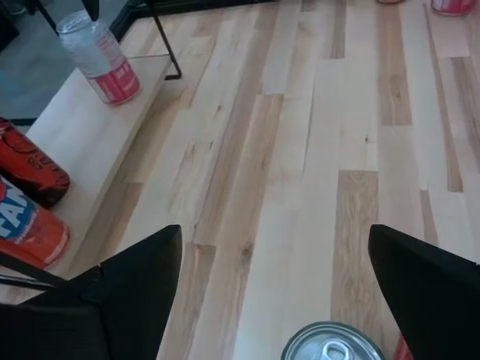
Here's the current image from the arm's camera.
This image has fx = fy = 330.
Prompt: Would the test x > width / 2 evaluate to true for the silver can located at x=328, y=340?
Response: yes

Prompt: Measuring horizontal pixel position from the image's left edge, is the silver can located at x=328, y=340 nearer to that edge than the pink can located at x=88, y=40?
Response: no

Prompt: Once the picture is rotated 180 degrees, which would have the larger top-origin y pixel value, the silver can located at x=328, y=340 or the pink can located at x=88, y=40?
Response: the pink can

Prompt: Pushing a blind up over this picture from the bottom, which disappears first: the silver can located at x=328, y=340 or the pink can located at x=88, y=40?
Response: the silver can

